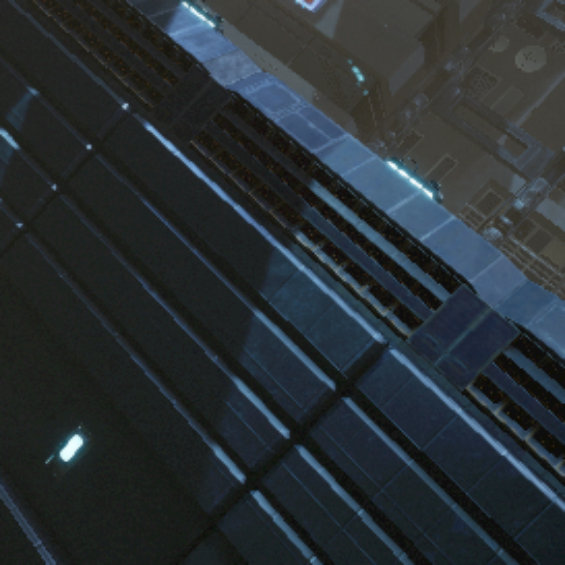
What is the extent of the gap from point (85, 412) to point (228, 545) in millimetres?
3164

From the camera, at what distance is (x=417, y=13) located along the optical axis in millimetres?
21560

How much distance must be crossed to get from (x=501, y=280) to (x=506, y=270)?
0.69ft

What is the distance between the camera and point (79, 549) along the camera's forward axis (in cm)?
996

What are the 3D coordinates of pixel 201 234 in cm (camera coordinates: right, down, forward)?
(-133, -73, 1047)

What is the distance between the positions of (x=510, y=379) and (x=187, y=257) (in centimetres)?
504

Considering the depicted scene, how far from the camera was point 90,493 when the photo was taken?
1014 cm

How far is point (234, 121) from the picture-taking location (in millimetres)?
11344

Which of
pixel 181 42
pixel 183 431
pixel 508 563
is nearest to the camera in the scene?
pixel 508 563

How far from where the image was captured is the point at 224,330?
32.8 feet

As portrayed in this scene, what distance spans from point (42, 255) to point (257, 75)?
16.6ft

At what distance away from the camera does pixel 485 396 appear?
30.7 ft

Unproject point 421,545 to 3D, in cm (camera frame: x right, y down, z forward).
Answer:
(175, 344, 866)

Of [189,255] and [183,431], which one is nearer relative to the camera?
[183,431]

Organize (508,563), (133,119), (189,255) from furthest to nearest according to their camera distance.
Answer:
1. (133,119)
2. (189,255)
3. (508,563)

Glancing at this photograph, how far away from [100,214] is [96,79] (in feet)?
8.44

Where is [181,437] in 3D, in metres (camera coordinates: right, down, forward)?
(-1.57, 2.36, 9.77)

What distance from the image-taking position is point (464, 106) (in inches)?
852

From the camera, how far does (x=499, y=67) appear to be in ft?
76.4

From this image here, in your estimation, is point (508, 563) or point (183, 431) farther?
point (183, 431)

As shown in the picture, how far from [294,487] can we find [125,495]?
2.77 metres

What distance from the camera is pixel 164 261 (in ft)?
34.5
